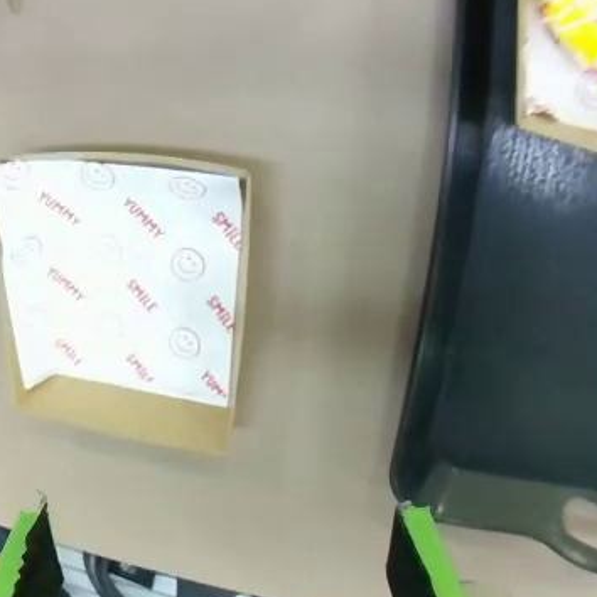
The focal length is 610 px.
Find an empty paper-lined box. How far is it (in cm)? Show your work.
Position in the image: (122, 297)
Edge pixels: (5, 295), (244, 306)
Size in the image = sqrt((244 - 5)^2 + (306 - 295)^2) = 239 px
Actual size ≈ 12.7 cm
Depth = focal length * actual size / size in the image = 610 * 12.7 / 239 = 32.4 cm
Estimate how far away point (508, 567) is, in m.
0.321
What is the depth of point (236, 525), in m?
0.363
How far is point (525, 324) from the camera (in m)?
0.265
